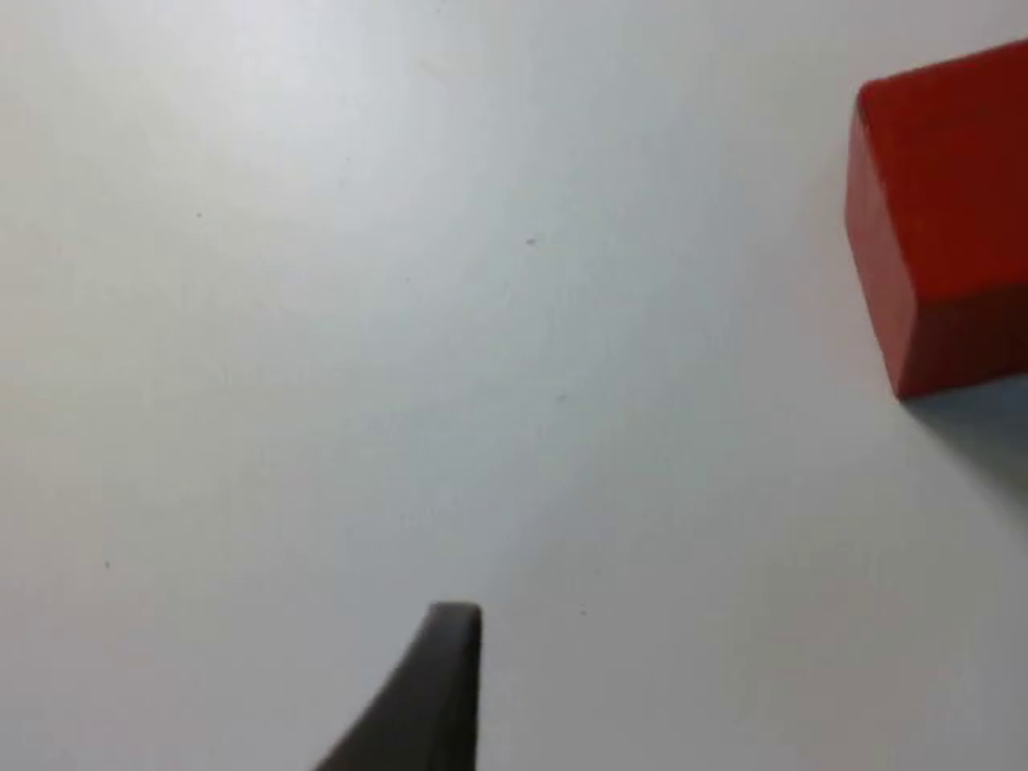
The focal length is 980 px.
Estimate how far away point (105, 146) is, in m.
0.312
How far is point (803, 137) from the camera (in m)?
0.252
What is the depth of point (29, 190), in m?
0.314
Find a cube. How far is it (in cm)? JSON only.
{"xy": [948, 225], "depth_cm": 17.8}
